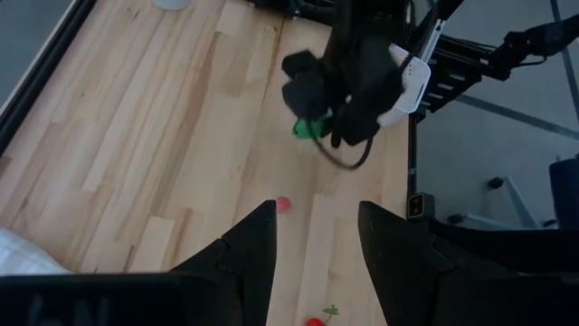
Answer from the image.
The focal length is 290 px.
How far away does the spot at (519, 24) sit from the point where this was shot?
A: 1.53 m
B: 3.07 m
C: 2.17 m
C
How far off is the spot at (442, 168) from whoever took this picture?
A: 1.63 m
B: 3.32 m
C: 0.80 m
A
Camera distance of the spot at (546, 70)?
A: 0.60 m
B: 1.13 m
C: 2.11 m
C
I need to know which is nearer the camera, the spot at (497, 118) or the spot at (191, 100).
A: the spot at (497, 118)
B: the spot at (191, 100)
B
